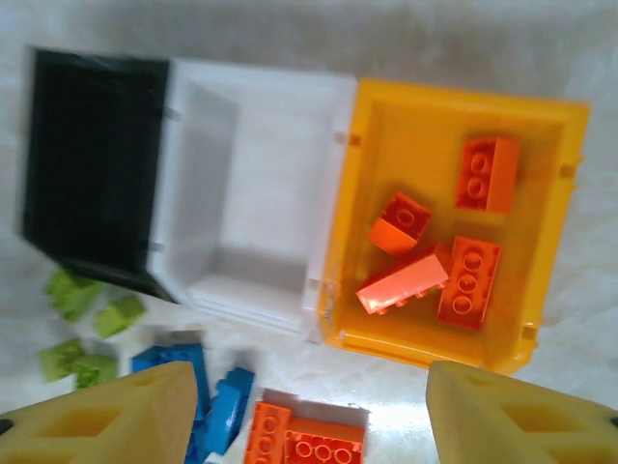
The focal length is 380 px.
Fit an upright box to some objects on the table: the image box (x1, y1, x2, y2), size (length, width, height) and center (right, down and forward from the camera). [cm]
1. white plastic bin: [148, 60, 356, 334]; [17.2, 12.5, 7.8]; [-3.7, -1.9, 28.1] cm
2. green toy brick: [94, 297, 146, 338]; [3.3, 2.4, 3.1]; [-17.3, 7.9, 34.9] cm

